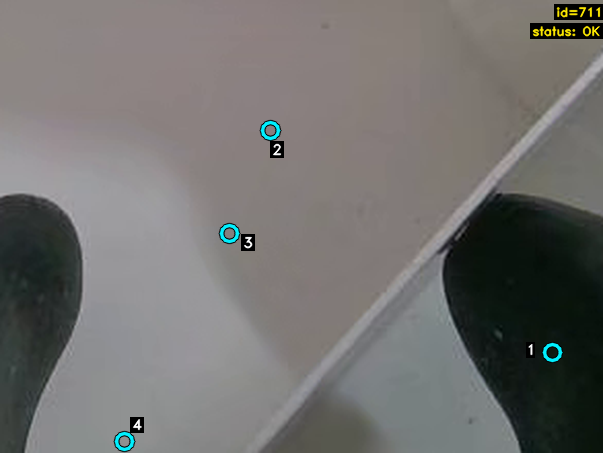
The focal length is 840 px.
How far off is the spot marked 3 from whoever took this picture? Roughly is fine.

~126 mm

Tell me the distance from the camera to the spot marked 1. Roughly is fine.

~81 mm

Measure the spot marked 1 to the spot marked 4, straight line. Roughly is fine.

~53 mm

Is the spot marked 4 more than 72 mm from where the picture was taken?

Yes

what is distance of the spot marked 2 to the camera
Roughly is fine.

~140 mm

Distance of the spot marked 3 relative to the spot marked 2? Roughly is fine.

~23 mm

